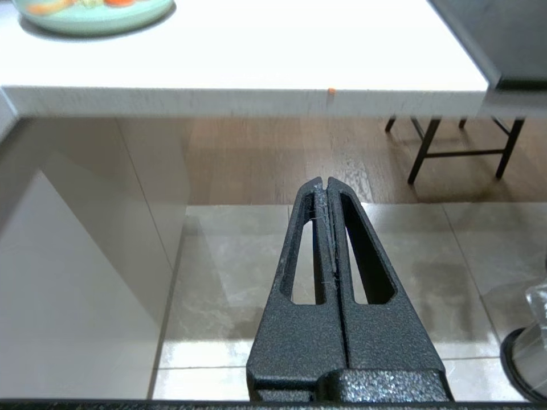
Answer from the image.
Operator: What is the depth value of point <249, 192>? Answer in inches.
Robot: 59.2 inches
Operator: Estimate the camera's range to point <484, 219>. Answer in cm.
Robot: 139.4 centimetres
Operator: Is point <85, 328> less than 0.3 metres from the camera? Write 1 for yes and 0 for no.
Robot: 0
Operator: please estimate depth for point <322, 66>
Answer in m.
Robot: 0.415 metres
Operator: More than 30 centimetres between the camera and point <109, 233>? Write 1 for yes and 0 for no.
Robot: 1
